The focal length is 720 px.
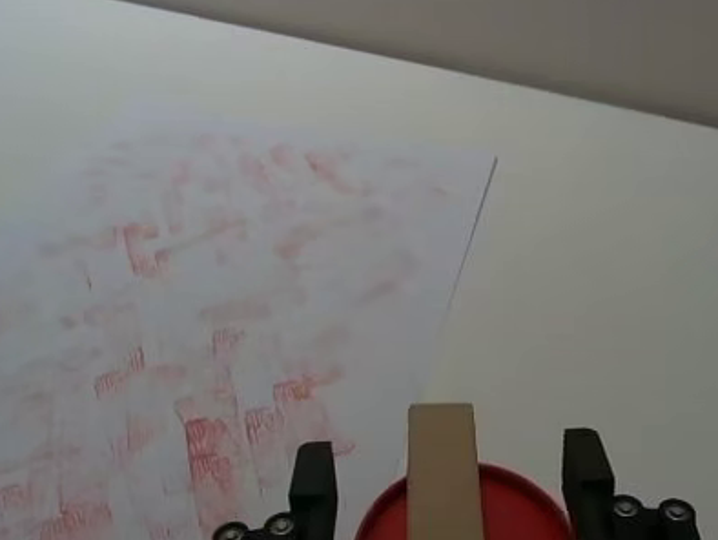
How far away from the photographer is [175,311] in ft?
0.946

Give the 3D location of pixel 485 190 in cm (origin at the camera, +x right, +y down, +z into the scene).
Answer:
(6.3, -3.9, 35.1)

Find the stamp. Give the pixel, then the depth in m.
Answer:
[445,506], 0.156 m

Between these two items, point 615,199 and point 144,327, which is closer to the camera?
point 144,327

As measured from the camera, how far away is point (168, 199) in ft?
1.147

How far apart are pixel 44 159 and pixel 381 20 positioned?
0.732 ft

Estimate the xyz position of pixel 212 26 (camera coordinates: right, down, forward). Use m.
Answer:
(-0.103, -0.172, 0.521)

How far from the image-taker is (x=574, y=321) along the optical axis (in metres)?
0.278

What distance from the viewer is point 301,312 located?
28.6cm

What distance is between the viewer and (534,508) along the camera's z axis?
209 millimetres

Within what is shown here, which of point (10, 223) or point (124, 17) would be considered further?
point (124, 17)

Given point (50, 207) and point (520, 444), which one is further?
point (50, 207)

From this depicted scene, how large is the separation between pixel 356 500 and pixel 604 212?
191mm

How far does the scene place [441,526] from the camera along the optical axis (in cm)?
15.3

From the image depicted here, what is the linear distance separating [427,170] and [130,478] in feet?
0.681

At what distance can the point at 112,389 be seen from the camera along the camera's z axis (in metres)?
0.257

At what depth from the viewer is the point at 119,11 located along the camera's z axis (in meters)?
0.543

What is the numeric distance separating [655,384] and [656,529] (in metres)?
0.120
